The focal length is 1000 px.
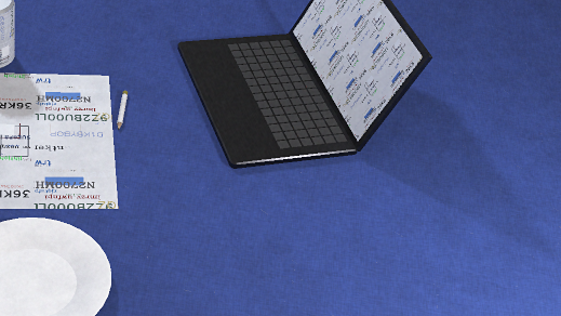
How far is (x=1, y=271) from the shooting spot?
124.7cm

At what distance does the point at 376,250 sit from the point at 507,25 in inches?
27.01

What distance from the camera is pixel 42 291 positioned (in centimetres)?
123.5

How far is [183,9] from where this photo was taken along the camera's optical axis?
5.754 ft

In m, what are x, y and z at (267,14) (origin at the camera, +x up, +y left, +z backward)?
(0.256, 0.023, -1.785)

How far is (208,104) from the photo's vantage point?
61.03 inches

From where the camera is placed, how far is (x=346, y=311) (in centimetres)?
130.5

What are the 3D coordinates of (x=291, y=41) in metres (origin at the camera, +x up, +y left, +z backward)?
(0.199, -0.018, -1.714)

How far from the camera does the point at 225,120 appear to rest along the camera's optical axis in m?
1.528

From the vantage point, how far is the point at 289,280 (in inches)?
52.20

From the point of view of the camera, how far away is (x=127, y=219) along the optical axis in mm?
1357

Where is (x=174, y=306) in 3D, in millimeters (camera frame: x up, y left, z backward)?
(-188, 134, -1260)

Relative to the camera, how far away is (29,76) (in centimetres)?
154.6
